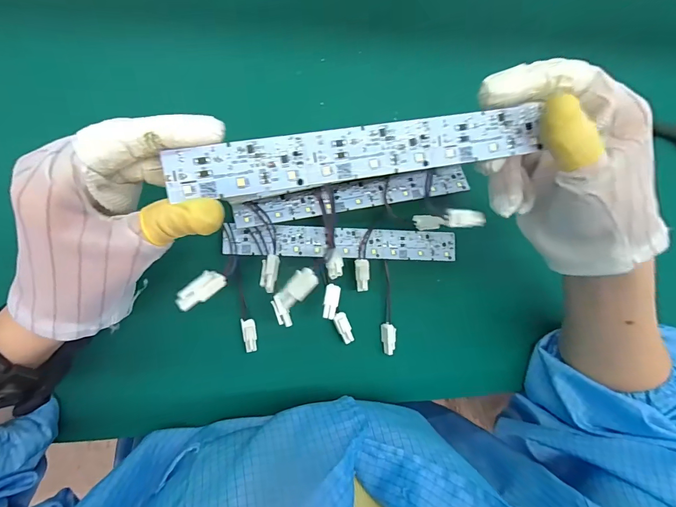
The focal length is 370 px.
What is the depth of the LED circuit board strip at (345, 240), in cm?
30.1
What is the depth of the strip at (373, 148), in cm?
17.9
